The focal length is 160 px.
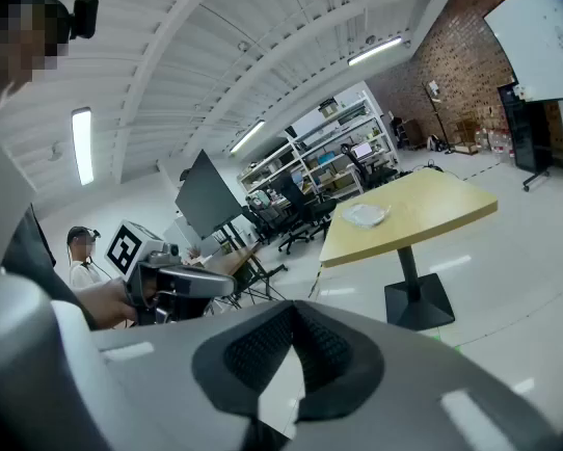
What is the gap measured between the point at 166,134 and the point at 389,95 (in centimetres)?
699.0

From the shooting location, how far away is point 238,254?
1368mm

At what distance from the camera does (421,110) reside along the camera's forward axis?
2768mm

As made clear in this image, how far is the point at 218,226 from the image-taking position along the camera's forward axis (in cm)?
174.4

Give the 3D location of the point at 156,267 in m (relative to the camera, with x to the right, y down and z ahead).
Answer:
(-0.176, 0.059, 0.188)

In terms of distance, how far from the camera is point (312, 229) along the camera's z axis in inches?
117.71

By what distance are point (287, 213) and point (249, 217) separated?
3.306ft

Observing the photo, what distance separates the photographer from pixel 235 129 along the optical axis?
341.2 cm

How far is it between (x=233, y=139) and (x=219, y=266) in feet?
12.598

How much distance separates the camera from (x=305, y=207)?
7.177 ft

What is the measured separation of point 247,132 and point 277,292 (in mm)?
3248

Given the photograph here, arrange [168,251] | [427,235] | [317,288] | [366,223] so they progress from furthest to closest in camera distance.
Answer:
1. [317,288]
2. [366,223]
3. [427,235]
4. [168,251]

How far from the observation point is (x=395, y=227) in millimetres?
424

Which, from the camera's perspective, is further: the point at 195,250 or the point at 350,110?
the point at 350,110

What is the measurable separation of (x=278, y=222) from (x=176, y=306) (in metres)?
2.480

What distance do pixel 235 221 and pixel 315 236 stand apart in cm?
205.6

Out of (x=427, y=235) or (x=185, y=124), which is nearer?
(x=427, y=235)

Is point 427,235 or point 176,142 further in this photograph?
point 176,142

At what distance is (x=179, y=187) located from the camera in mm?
2774

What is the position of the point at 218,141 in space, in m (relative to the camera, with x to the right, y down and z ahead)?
(-1.601, -2.074, 3.533)

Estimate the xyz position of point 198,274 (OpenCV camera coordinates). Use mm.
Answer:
(-116, 69, 204)

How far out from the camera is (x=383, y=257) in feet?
4.154

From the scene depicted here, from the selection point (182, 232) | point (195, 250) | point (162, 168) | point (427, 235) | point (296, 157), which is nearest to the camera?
point (427, 235)
